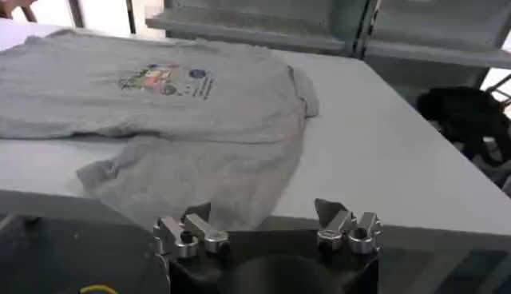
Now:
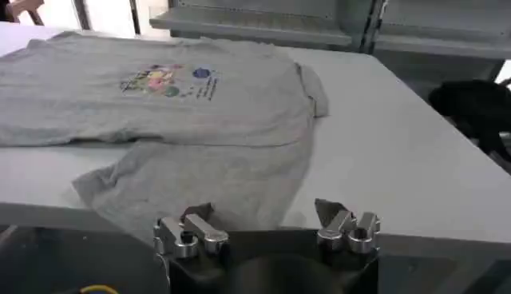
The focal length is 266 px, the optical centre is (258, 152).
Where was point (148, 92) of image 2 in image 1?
[146, 90]
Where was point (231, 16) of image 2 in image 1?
[226, 18]
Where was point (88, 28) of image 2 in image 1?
[82, 26]
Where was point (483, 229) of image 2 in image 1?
[455, 221]
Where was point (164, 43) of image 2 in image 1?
[161, 43]
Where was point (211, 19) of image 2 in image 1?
[207, 21]
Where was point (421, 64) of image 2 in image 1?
[410, 70]
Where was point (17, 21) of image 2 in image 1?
[10, 17]
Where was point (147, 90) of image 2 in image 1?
[145, 88]
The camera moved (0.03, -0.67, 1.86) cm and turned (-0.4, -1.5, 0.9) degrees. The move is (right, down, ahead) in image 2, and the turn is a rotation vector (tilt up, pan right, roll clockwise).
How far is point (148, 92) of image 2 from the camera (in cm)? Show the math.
In image 1: (146, 90)
Lens distortion: small
Without the rotation = (146, 90) rotated by (0.4, 1.5, -0.9) degrees = (153, 90)
Parallax in x = 153 - 148 = 5 px, too small to triangulate
Estimated depth: about 41.1 cm
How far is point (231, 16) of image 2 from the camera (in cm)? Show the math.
In image 1: (226, 18)
Lens distortion: small
Without the rotation = (226, 18) rotated by (0.4, 1.5, -0.9) degrees = (231, 17)
Parallax in y = 17 - 16 = 1 px, too small to triangulate
Estimated depth: about 131.7 cm
